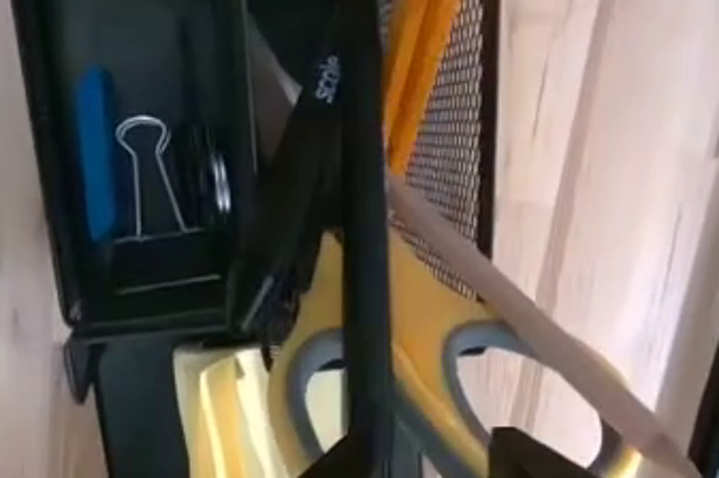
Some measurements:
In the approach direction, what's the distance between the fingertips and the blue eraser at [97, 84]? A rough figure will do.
13 centimeters
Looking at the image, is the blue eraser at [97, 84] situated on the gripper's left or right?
left
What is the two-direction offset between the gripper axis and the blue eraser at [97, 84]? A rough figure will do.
left 10 centimeters; up 5 centimeters
